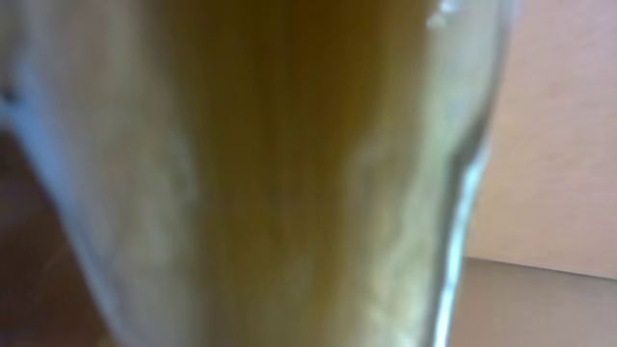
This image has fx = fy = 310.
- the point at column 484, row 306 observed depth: 610 millimetres
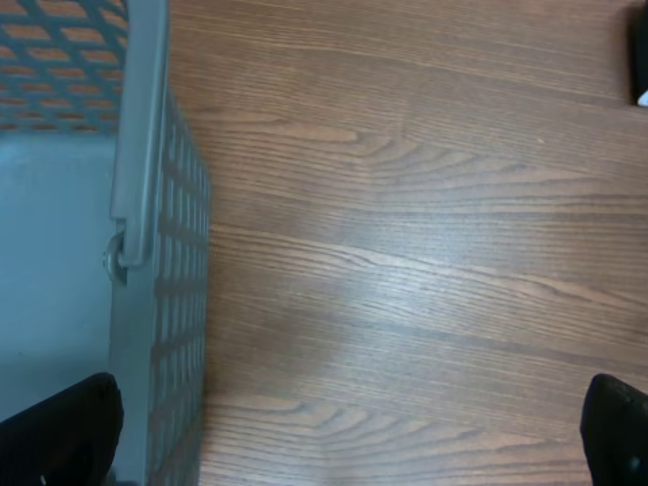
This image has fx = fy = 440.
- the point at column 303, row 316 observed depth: 451 millimetres
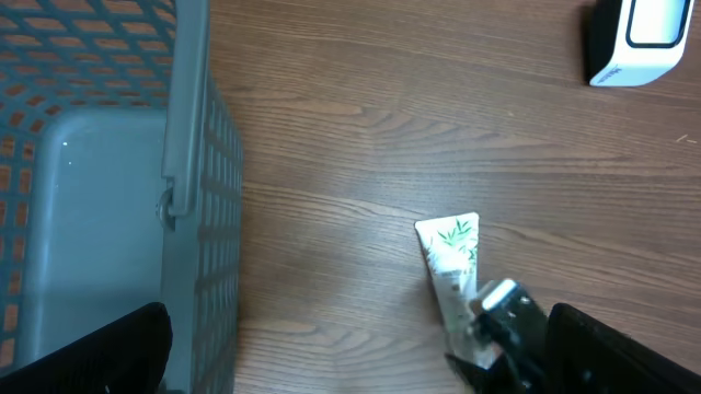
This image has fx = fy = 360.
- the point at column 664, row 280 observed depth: 472 millimetres
